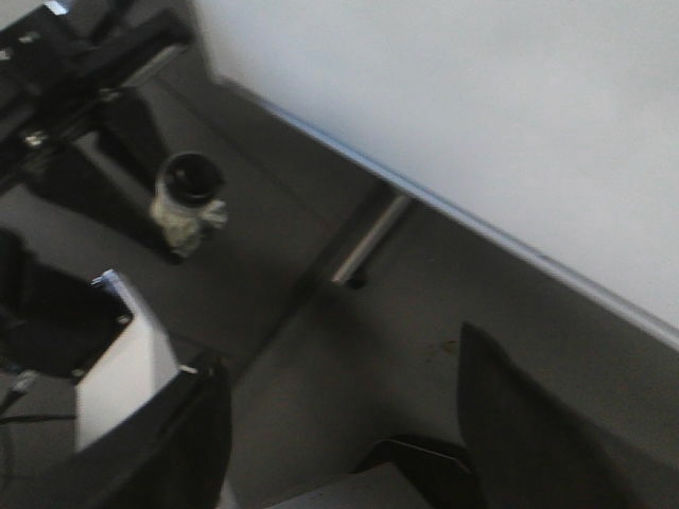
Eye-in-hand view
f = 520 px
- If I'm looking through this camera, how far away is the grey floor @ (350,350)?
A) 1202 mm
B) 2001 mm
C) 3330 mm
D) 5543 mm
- A)
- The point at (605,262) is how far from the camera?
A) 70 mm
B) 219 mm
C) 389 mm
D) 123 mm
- C)
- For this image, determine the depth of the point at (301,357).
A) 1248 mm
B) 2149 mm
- A)
